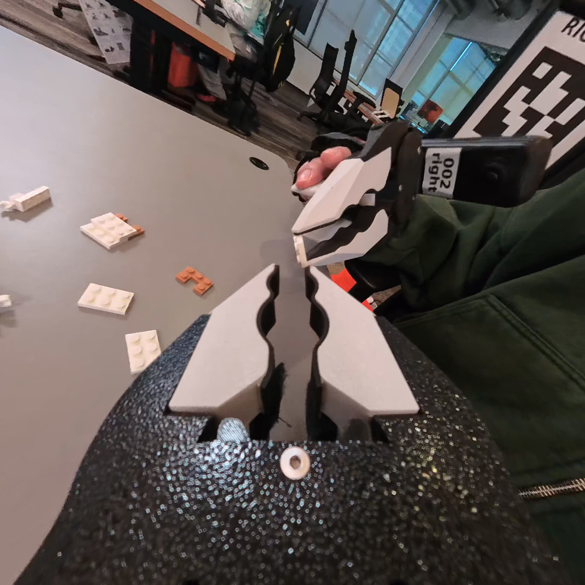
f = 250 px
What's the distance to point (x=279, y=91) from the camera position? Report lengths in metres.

approximately 4.569 metres

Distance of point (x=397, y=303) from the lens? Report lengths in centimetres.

approximately 39.1 centimetres

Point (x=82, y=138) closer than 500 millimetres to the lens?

yes

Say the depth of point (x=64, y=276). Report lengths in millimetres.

approximately 152 millimetres

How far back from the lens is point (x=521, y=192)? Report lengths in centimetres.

approximately 16.9 centimetres

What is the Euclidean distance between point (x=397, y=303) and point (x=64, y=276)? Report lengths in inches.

approximately 15.4 inches

